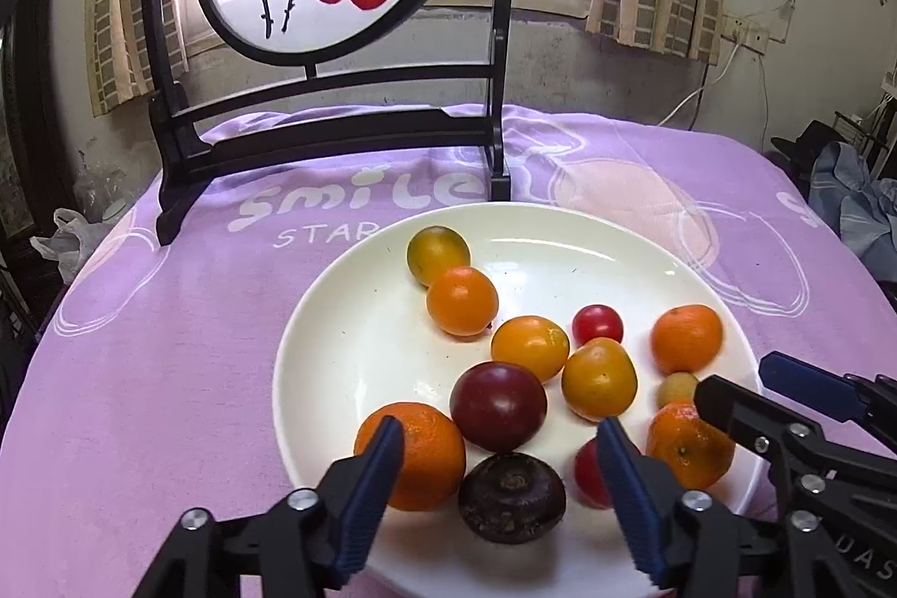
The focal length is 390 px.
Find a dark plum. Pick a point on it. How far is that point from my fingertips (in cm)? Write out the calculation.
Where the fingertips would meet: at (497, 429), depth ≈ 13.1 cm
Dark plum: at (499, 400), depth ≈ 15.3 cm
Ahead = object depth − fingertip depth = 15.3 − 13.1 = 2.2 cm
Right of the fingertips ≈ 0.1 cm
Down from the fingertips ≈ -0.6 cm
Distance = √(ahead² + right² + down²) = √(2.2² + 0.1² + (-0.6)²) = 2.3 cm
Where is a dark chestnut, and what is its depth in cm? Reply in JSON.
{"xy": [513, 495], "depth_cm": 14.0}
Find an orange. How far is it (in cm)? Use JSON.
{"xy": [686, 337], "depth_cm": 18.4}
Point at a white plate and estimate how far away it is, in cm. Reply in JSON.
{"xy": [362, 346], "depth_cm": 21.1}
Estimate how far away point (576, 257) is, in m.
0.267
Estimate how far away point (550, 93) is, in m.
0.870
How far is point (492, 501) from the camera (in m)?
0.138
